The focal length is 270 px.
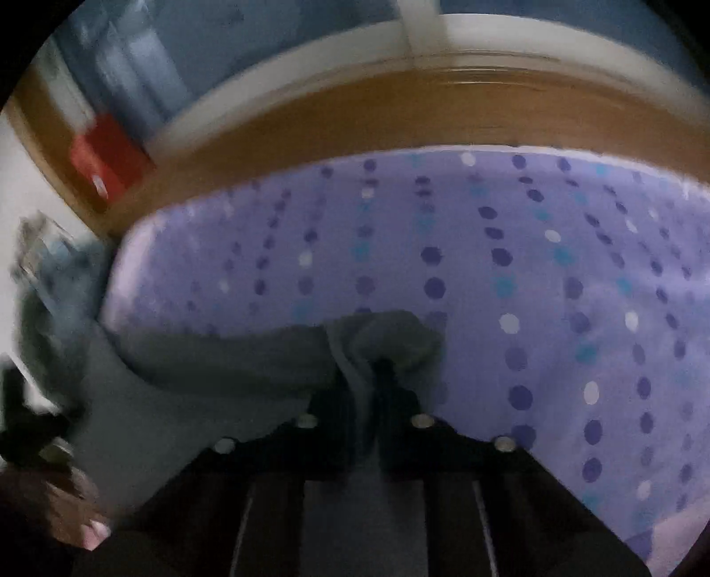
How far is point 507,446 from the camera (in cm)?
6.7

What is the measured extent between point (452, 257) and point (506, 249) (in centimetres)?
3.8

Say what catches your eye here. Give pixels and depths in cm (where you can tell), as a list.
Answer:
- red box (106, 151)
- dotted cover (533, 275): 14.5 cm

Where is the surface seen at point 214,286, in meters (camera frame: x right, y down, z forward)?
(-0.136, -0.012, 0.234)

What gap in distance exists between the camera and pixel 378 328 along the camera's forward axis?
14.3 centimetres

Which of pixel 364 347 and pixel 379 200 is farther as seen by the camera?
pixel 379 200

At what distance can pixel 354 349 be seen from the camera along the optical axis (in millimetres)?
135

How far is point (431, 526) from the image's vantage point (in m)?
0.045

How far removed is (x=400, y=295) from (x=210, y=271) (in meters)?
0.191

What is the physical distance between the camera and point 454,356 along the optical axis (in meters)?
0.143

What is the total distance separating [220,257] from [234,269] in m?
0.031

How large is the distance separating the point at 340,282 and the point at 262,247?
3.56 inches

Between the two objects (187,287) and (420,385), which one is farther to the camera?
(187,287)

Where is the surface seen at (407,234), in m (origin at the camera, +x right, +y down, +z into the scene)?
(0.035, -0.045, 0.186)

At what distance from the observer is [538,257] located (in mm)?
147

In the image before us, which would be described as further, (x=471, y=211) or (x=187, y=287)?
(x=187, y=287)

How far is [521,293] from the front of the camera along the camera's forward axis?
14.4cm

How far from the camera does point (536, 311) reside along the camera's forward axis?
0.445ft
